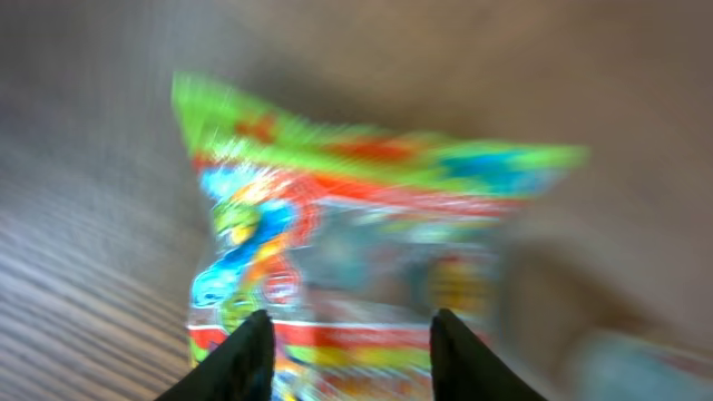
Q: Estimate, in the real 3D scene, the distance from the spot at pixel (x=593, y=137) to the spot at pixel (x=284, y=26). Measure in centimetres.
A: 14.5
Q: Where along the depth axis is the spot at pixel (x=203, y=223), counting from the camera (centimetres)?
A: 15.5
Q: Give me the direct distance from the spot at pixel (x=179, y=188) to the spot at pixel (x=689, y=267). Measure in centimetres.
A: 25.1
